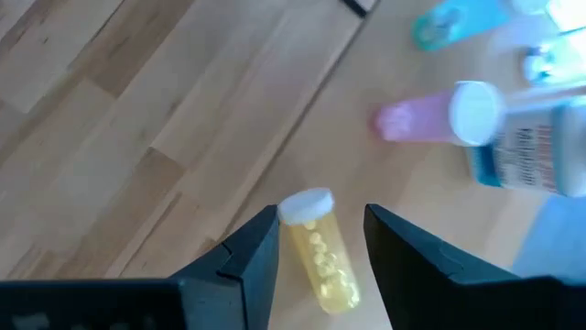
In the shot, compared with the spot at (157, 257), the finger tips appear higher.
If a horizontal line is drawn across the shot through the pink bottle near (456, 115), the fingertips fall below it.
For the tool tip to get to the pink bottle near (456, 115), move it 0.052 m right, 0.033 m up and 0.021 m forward.
